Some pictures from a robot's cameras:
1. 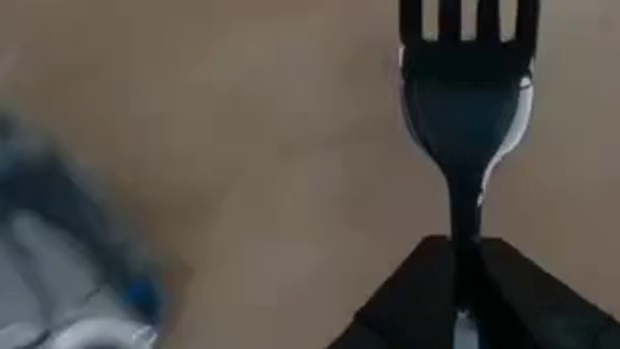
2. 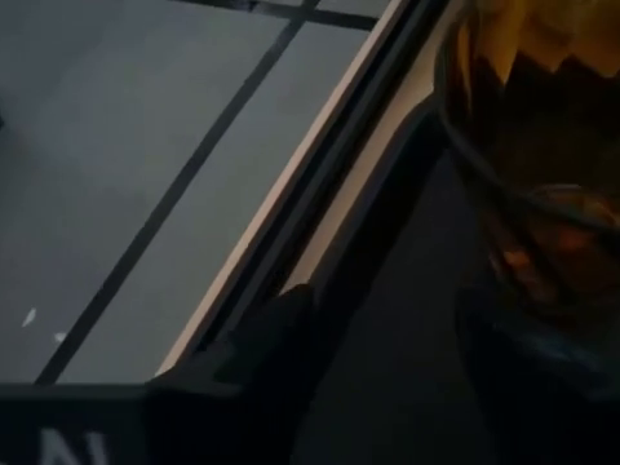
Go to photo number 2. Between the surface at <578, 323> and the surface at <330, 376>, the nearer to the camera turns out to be the surface at <578, 323>.
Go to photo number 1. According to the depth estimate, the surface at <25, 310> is 13 centimetres from the camera.
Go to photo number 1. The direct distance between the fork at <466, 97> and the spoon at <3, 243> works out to 9 centimetres.
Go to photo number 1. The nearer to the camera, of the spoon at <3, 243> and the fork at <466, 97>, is the fork.
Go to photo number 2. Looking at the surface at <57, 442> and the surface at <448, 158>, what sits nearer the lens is the surface at <57, 442>.
